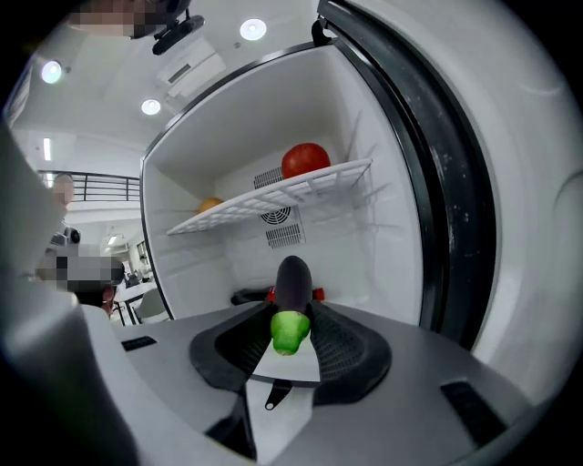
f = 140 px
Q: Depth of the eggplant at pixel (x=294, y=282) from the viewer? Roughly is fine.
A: Approx. 118 mm.
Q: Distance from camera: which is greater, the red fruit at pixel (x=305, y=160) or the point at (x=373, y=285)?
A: The point at (x=373, y=285).
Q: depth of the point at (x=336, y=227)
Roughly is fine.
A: Approx. 304 mm.
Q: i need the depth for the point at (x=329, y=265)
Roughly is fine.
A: Approx. 314 mm.
